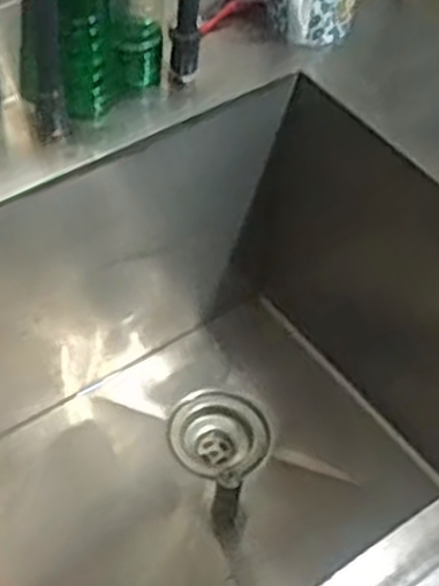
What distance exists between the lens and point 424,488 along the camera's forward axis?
1023mm

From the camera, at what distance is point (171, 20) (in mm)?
887

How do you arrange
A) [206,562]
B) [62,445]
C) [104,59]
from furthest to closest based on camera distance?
[62,445] > [206,562] > [104,59]

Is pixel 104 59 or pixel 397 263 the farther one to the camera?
pixel 397 263

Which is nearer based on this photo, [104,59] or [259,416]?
[104,59]

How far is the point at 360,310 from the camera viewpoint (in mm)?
1035

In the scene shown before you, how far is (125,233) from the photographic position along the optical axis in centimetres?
105.3

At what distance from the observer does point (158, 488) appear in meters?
0.991

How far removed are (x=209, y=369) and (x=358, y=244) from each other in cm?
25.7

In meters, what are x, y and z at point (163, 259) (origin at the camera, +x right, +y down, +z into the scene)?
(-0.067, -0.040, 1.074)

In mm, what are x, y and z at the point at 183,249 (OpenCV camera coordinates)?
(-42, -50, 1063)

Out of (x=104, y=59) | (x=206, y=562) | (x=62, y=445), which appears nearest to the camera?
(x=104, y=59)

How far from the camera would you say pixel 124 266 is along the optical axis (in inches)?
42.31

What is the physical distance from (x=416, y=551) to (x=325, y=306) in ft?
1.639

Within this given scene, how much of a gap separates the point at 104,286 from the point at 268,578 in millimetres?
386

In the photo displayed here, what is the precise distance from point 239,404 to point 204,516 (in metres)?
0.159

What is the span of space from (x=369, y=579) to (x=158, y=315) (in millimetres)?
566

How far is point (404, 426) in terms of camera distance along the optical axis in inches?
41.53

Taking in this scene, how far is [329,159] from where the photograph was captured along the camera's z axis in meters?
0.950

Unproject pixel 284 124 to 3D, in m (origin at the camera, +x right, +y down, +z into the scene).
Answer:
(0.068, -0.178, 0.972)

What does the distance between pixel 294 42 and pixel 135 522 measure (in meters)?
0.533

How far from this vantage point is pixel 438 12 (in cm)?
104.4

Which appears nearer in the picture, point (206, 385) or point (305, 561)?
point (305, 561)
